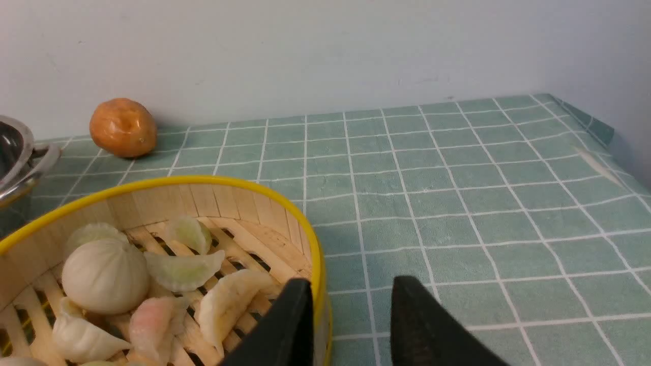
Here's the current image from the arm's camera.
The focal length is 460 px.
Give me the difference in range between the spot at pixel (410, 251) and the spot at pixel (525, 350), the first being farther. roughly 3.1 inches
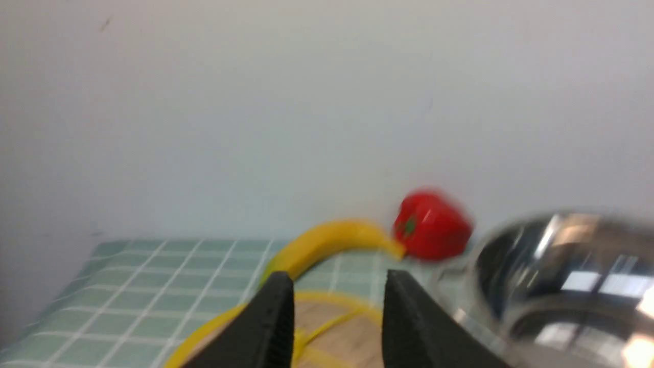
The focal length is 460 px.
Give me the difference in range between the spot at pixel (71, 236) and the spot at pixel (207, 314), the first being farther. roughly 7.6 inches
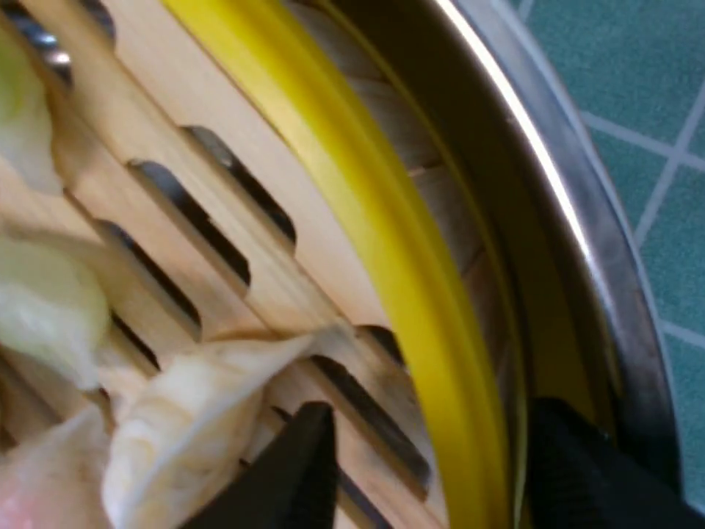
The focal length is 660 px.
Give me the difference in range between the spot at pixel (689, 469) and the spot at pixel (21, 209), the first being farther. roughly 1.1 inches
